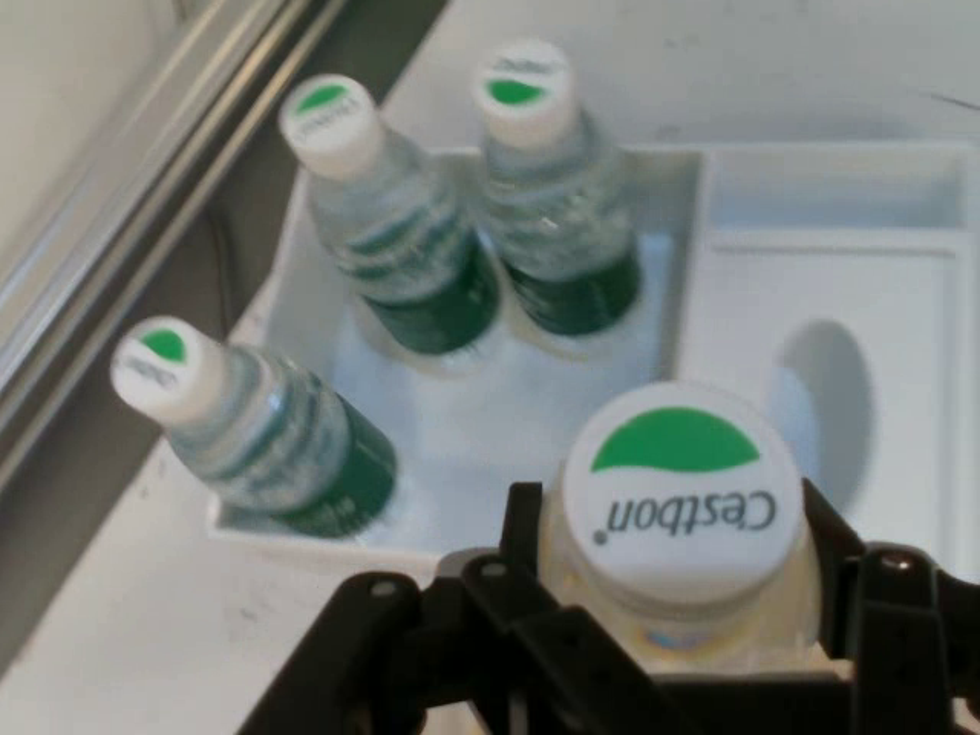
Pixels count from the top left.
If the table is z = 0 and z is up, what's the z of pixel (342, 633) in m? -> 0.319 m
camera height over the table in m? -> 0.435 m
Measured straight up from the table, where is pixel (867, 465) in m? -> 0.073 m
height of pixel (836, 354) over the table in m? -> 0.062 m
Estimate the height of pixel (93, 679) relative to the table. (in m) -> 0.000 m
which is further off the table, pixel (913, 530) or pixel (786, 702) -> pixel (786, 702)
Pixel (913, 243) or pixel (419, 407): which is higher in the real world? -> pixel (913, 243)
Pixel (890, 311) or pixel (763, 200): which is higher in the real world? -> pixel (890, 311)
